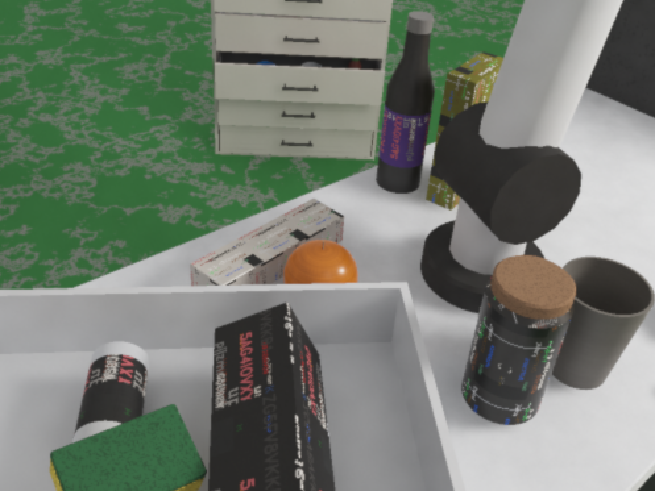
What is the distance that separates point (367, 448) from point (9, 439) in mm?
298

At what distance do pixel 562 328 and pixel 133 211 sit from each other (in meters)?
2.087

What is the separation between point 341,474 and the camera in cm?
60.6

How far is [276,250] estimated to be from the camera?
0.782m

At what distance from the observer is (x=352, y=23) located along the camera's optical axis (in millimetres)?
2450

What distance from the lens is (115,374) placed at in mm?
613

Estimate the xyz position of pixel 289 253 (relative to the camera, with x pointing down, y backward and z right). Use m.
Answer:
(0.009, -0.793, -0.042)

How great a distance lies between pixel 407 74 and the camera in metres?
0.864

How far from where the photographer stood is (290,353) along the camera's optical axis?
581 mm

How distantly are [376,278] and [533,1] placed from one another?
337 millimetres

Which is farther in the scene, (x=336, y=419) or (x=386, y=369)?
(x=386, y=369)

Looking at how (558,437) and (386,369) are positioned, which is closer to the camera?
(558,437)

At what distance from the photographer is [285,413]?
1.761 feet

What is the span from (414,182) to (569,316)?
1.303 feet

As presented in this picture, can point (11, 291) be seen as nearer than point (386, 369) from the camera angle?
Yes

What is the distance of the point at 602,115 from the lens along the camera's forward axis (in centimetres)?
118.4

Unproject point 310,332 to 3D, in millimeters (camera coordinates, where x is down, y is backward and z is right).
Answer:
(85, -712, -17)
